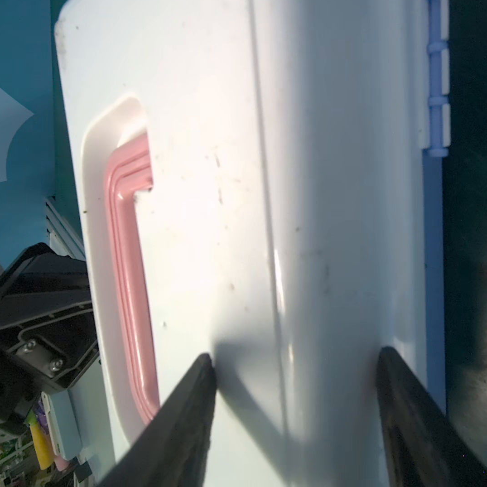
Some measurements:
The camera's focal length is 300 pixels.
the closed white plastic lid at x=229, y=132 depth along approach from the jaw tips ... 9 mm
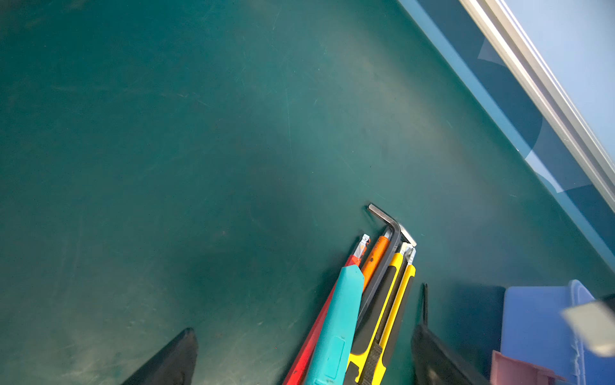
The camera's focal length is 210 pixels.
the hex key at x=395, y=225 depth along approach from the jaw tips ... 128 mm
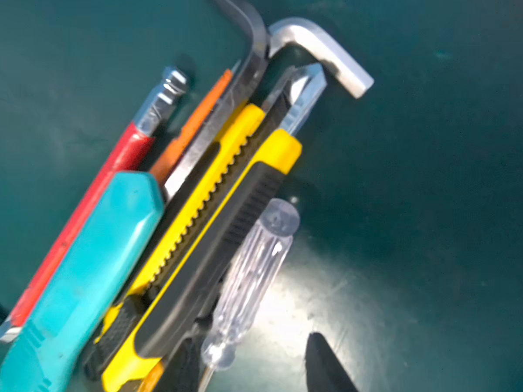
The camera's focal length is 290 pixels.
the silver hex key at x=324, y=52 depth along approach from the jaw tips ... 52 mm
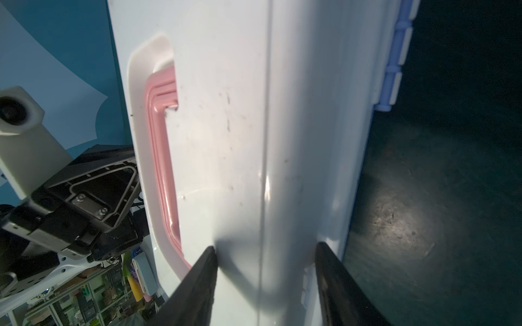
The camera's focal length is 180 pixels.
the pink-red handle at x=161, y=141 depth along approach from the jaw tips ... 35 mm
